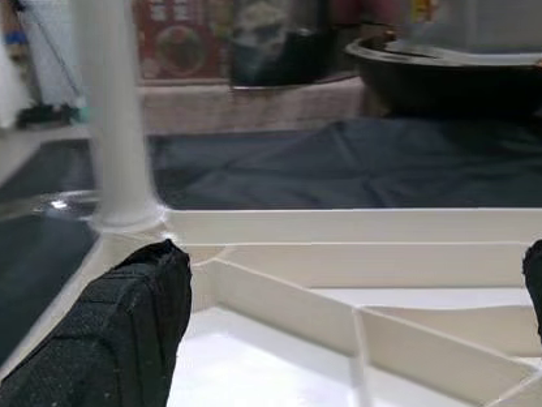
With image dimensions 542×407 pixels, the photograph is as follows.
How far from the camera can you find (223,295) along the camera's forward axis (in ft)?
1.110

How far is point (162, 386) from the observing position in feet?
0.300

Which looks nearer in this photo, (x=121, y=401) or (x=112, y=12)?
(x=121, y=401)

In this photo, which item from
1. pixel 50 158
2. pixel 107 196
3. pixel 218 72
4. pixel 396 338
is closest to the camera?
pixel 396 338

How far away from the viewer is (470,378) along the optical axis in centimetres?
24.7

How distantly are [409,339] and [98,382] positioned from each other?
22.3 cm

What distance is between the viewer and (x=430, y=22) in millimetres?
787

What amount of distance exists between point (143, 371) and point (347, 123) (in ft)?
2.203

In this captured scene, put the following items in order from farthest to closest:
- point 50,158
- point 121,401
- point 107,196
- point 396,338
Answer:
1. point 50,158
2. point 107,196
3. point 396,338
4. point 121,401

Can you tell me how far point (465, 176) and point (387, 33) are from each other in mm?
551

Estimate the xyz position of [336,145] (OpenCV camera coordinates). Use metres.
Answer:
(0.083, -0.071, 0.648)

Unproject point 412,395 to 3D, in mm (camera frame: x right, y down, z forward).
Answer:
(69, 93, 252)

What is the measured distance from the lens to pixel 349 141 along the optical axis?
664 mm

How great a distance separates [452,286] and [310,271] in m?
0.091

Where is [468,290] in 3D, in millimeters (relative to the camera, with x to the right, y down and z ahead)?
(125, 54, 324)

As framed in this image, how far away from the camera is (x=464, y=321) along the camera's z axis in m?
0.277

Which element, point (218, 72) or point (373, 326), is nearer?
point (373, 326)

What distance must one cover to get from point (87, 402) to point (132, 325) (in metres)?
0.015

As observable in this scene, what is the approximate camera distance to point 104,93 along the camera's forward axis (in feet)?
1.165

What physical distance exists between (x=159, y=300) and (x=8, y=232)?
1.372 ft

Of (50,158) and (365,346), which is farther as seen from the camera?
(50,158)

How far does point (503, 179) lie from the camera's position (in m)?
0.534

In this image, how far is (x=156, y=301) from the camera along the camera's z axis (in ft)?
0.297
